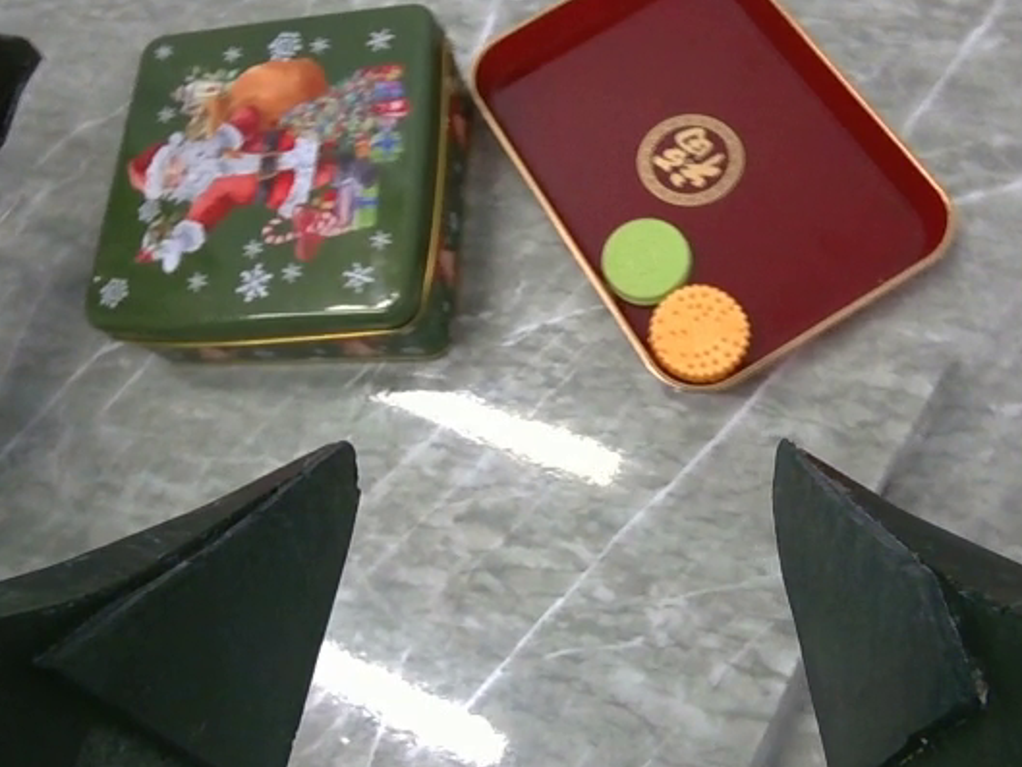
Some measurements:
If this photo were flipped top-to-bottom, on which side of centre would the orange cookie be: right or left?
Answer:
right
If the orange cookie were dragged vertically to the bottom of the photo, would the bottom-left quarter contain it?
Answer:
no
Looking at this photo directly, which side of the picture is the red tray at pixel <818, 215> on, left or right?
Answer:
right
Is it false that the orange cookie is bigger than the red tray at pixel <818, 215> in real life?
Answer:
yes
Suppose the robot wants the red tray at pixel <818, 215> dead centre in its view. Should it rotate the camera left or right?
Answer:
right
